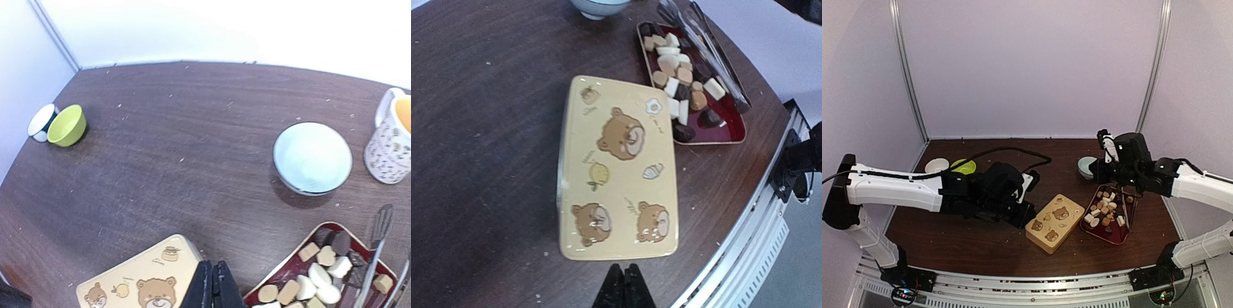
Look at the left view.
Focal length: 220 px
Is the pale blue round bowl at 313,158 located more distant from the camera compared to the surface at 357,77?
No

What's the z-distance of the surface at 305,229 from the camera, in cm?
27.4

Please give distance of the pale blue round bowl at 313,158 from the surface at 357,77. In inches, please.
11.2

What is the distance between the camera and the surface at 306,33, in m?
0.401

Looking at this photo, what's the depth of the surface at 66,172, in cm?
42.6

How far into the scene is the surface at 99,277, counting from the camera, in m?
0.239

